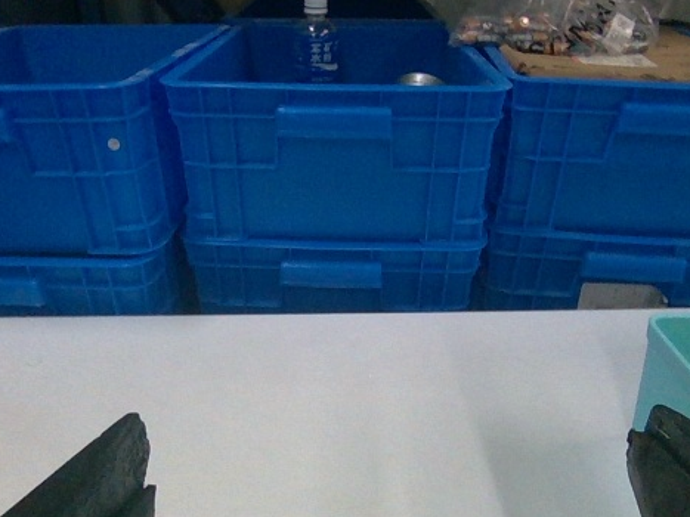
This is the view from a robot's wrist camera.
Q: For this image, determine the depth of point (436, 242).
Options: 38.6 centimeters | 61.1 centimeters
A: 61.1 centimeters
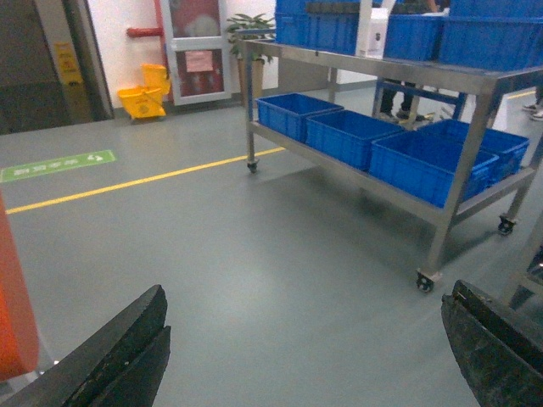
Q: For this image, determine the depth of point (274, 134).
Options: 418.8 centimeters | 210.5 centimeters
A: 210.5 centimeters
